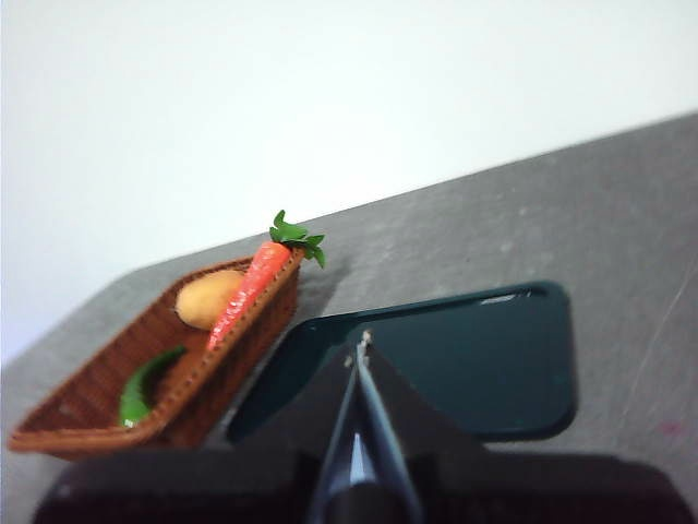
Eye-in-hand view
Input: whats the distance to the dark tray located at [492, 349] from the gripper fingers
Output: I'd put it at 250 mm.
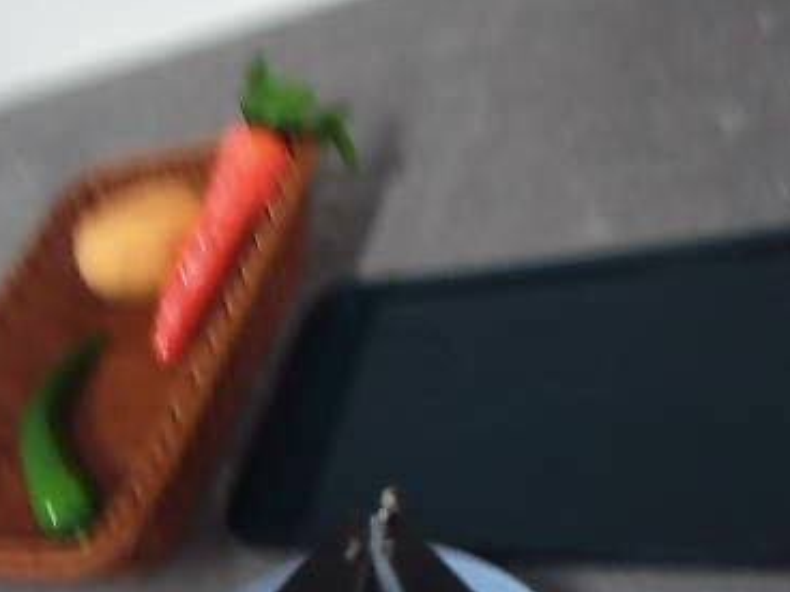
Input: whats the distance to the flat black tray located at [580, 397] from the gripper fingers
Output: I'd put it at 286 mm.
